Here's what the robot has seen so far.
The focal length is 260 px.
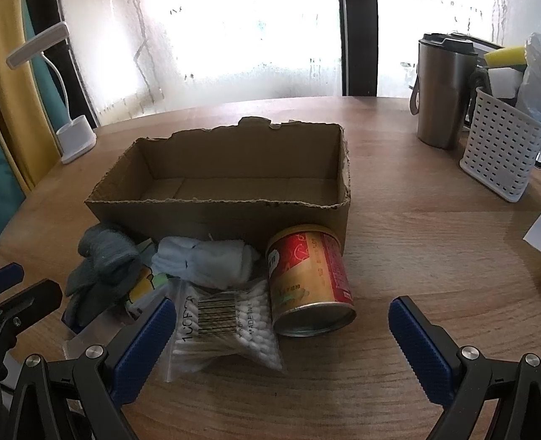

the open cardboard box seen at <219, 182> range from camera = 314 millimeters.
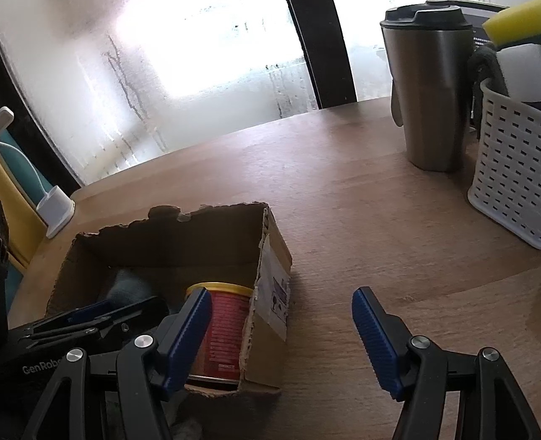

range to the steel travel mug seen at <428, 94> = 175 millimeters.
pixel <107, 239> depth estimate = 247 millimeters.
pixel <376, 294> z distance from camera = 177 millimeters.
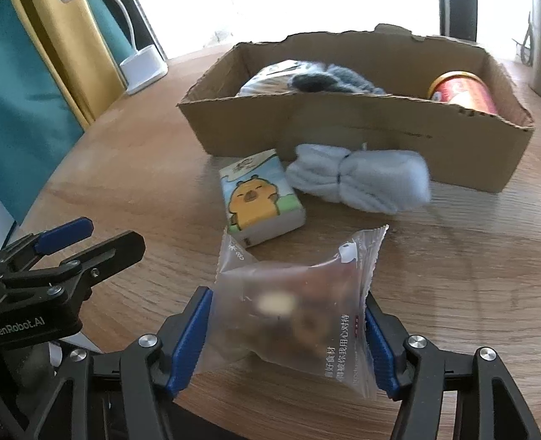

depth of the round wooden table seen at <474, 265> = 119 millimeters.
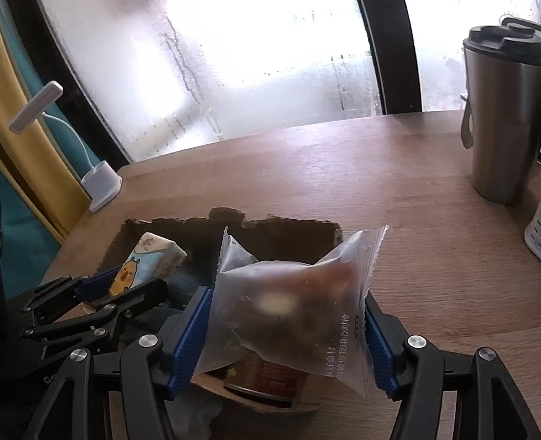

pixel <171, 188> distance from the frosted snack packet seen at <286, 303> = 419 millimeters.
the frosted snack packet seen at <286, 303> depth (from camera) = 99 millimeters.
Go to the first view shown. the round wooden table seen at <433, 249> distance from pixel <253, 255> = 166 millimeters.
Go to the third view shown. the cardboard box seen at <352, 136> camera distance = 156 millimeters.
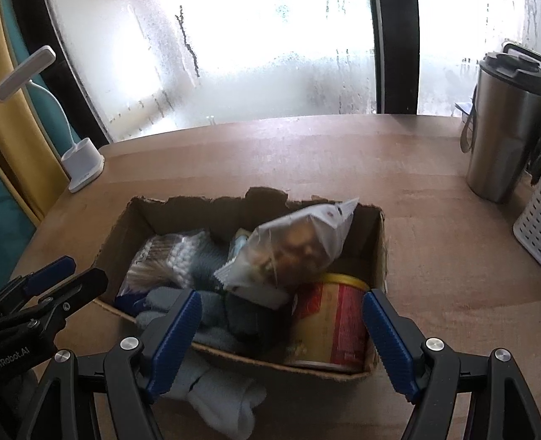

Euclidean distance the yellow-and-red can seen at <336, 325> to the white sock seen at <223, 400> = 98 millimeters.
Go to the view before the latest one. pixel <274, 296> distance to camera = 101 millimeters.
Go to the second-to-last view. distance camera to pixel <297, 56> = 403 millimeters.
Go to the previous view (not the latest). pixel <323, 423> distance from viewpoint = 138 millimeters.
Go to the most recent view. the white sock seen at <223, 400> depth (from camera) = 149 millimeters.
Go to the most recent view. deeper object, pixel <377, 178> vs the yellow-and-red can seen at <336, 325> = Pixel <377, 178>.
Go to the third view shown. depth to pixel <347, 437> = 92 millimeters.
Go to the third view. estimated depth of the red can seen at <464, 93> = 120 millimeters.
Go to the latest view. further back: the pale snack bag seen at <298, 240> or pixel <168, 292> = Pixel <168, 292>.
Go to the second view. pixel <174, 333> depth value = 81 millimeters.
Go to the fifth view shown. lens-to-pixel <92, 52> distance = 444 millimeters.
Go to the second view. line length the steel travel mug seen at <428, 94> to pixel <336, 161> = 144 millimeters.
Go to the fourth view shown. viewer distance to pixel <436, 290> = 172 millimeters.
